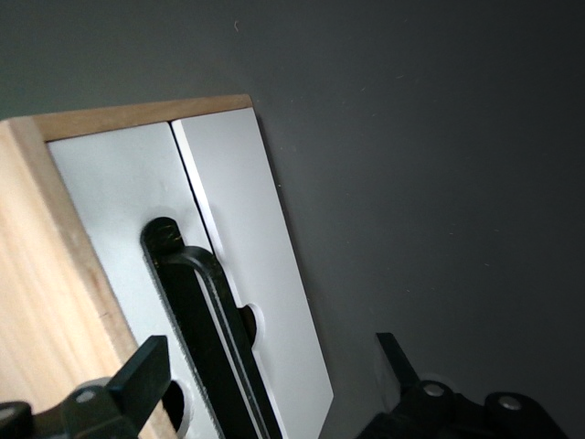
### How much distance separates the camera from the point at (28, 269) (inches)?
7.0

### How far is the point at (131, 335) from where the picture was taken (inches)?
7.3

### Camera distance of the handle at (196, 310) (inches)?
8.6

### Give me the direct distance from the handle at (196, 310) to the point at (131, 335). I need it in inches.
1.7

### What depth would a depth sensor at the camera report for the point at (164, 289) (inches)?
8.1

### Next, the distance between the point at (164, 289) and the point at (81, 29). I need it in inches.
12.9

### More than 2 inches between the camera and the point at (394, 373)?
yes

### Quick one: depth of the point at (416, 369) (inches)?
14.4

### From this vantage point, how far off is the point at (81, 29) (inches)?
14.5

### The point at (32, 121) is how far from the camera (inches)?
6.0

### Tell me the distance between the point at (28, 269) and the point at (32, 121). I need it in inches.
3.0

